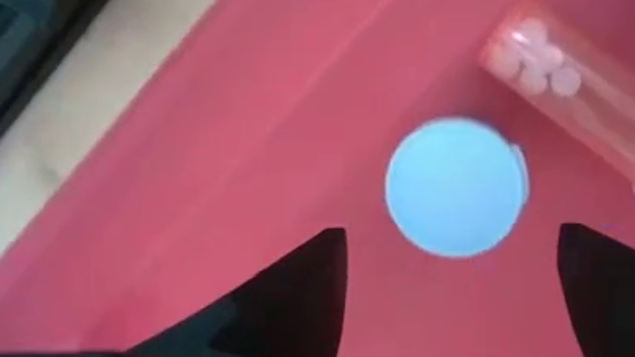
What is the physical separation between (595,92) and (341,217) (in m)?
0.09

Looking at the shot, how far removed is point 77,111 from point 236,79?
64 millimetres

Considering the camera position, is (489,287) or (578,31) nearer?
(578,31)

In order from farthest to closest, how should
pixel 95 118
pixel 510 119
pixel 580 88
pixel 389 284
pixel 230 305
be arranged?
1. pixel 95 118
2. pixel 389 284
3. pixel 510 119
4. pixel 580 88
5. pixel 230 305

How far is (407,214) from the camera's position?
0.329 feet

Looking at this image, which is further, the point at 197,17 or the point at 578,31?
the point at 197,17

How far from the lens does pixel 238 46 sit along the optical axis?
0.526 feet

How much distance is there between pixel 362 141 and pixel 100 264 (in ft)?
0.34

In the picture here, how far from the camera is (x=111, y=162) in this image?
0.18 meters

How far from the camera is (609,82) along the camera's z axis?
0.422 feet

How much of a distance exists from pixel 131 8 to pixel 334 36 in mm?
70

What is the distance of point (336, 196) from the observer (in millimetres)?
172

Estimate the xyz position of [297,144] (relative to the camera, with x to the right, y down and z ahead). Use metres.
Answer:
(-0.006, -0.011, 0.173)

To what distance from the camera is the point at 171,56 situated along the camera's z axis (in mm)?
167

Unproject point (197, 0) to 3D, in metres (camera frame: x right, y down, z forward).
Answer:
(-0.037, -0.057, 0.174)

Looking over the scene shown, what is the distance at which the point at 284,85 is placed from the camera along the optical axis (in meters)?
0.17

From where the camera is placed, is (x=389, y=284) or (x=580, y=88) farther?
(x=389, y=284)

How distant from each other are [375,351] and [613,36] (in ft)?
0.41

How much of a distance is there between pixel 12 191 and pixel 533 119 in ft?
0.60

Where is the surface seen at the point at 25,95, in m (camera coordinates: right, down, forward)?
(-0.098, -0.029, 0.196)

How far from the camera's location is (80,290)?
20.6cm

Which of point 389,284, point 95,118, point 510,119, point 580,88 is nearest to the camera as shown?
point 580,88

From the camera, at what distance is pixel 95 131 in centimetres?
19.3
